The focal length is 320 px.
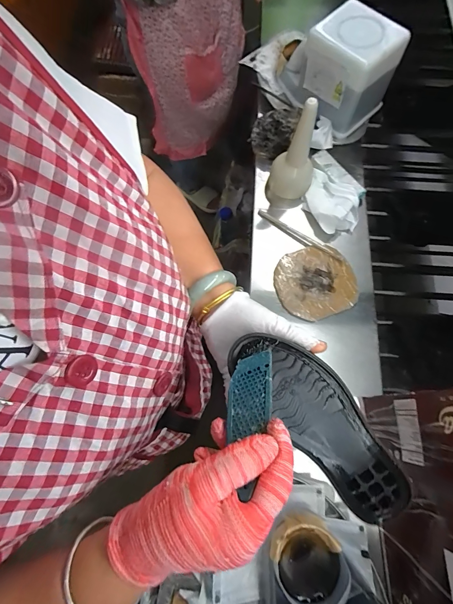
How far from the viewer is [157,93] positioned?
865 mm

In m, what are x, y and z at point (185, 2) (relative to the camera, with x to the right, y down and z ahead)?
(-0.092, -0.667, 0.701)

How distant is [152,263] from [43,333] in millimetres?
95

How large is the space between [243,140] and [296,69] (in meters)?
0.698

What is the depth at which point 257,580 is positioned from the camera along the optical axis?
432 mm

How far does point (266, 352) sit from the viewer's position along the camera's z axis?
28.4 cm

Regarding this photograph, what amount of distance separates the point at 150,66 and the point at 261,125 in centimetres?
38.4

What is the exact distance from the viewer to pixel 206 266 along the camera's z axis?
0.348 metres

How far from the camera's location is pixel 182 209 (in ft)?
1.232

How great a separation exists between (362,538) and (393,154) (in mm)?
846

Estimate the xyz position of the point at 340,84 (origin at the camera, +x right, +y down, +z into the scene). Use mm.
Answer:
(226, -429, 623)

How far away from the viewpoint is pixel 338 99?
0.651 metres

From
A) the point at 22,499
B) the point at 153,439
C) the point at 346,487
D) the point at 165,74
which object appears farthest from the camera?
the point at 165,74

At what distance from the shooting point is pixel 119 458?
265 mm

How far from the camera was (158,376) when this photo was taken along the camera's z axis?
282 millimetres

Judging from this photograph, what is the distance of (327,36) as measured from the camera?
1.934 feet

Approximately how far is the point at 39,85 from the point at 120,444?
0.258 m

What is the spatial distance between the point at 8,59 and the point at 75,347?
0.575 ft

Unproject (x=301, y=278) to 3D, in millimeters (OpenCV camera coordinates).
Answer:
(144, -44, 605)

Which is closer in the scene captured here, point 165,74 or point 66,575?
point 66,575

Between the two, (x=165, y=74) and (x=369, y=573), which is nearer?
(x=369, y=573)

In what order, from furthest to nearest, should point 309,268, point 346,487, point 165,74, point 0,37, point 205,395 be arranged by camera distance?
point 165,74 > point 309,268 > point 205,395 > point 346,487 > point 0,37

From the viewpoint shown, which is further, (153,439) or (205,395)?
(205,395)
